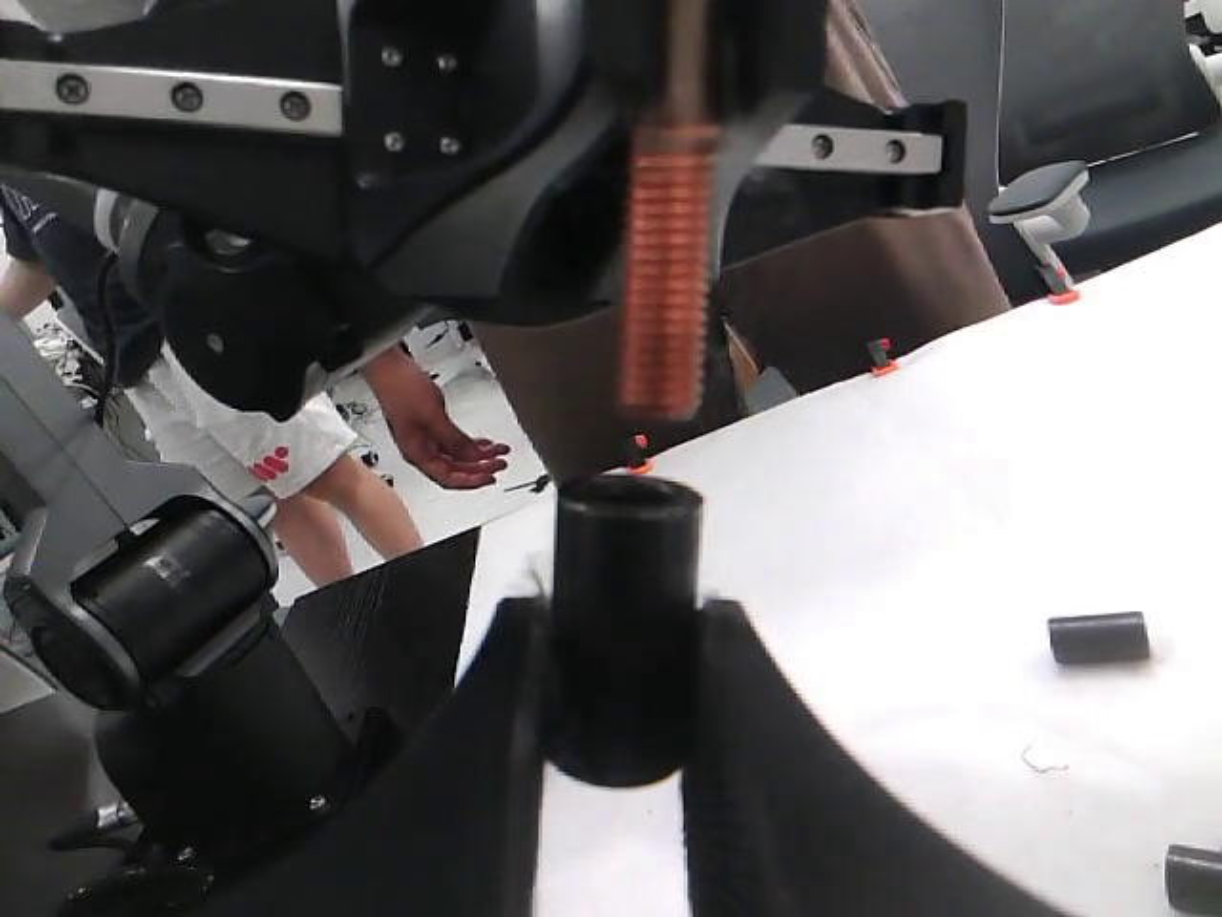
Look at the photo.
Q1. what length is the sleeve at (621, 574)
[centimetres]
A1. 3.6 centimetres.

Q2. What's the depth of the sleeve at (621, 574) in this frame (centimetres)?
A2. 10.7 centimetres.

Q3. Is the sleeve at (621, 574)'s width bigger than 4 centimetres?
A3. No.

